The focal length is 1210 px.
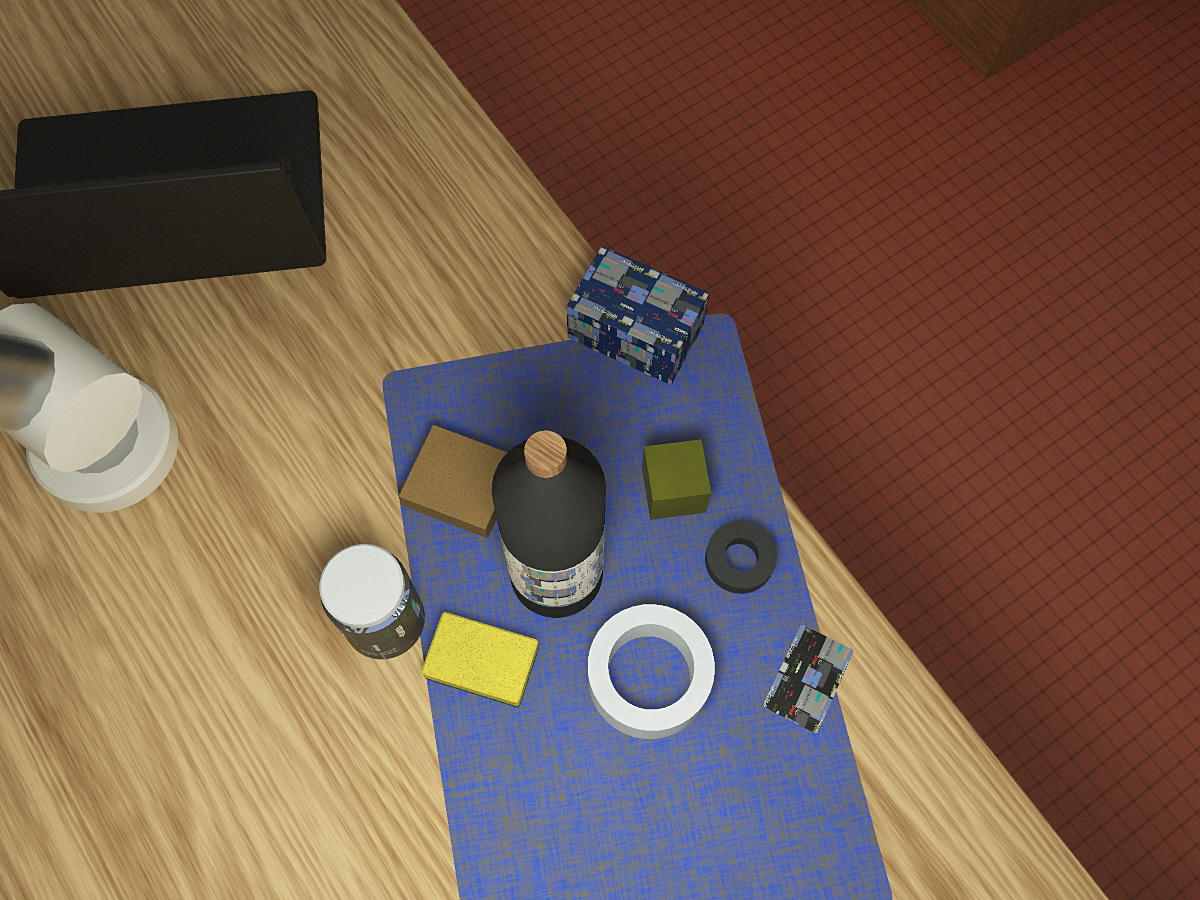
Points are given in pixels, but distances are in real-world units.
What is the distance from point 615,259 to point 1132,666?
1058 millimetres

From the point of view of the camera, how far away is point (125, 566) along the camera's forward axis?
1145 mm

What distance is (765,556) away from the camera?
113.3cm

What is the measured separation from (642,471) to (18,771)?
62.7 cm

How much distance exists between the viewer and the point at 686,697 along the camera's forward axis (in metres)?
1.055

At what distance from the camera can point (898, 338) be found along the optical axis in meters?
1.940

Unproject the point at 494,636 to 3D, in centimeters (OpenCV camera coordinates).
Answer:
(-9.6, 16.9, 109.6)

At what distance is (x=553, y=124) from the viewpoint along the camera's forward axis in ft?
6.853

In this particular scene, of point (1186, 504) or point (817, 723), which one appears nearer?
point (817, 723)

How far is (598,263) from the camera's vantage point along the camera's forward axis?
1.192 metres

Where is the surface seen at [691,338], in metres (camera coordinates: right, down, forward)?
(0.091, -0.111, 1.205)

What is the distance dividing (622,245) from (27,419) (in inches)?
45.96

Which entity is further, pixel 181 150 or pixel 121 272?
pixel 181 150

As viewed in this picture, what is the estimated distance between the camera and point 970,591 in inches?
70.27

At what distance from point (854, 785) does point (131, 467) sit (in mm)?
729

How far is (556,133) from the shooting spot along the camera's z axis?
6.830 ft

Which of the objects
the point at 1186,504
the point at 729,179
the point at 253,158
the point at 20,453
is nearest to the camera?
the point at 20,453
